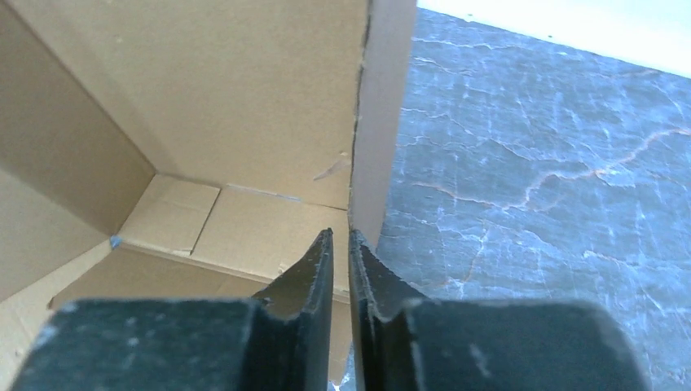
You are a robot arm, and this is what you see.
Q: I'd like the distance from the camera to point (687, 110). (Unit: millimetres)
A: Looks like 279 millimetres.
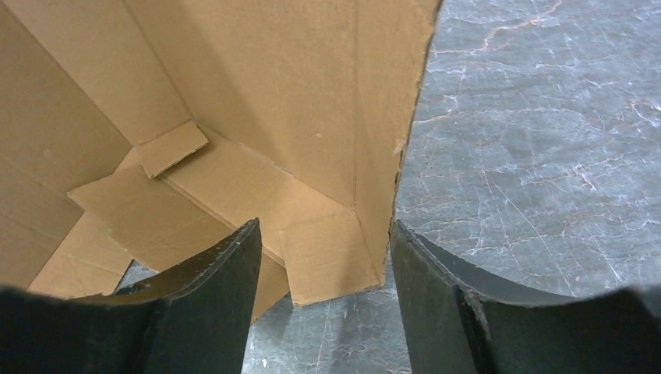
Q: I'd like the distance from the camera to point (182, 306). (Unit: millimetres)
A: Looks like 68 millimetres.
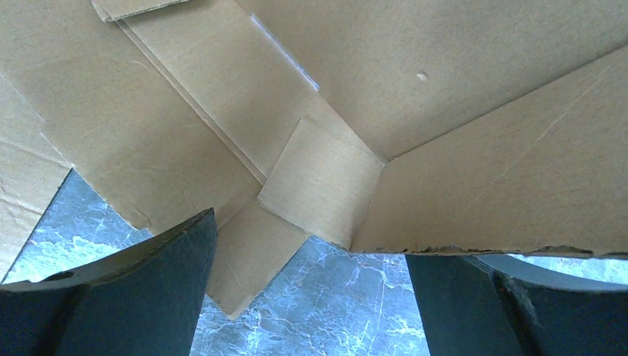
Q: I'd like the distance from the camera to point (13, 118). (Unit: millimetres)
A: Looks like 150 millimetres.
